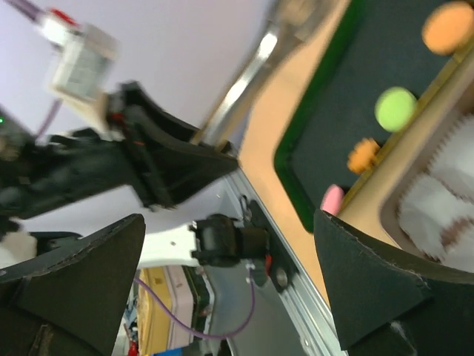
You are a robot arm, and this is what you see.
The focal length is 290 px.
> Which half of the photo should I crop off to keep the pink cookie seen at (333, 198), left or right?
left
> Looking at this photo, which side of the pink cookie seen at (333, 198) holds the round orange cookie seen at (448, 29), left or right?
right
> Suppose another picture is butted against this photo's right edge. Is the dark green tray seen at (378, 52) nearer that shared border than the opposite edge?
yes
> In standard image coordinates, is the x value of the round orange cookie seen at (448, 29) less than half the image width?
no
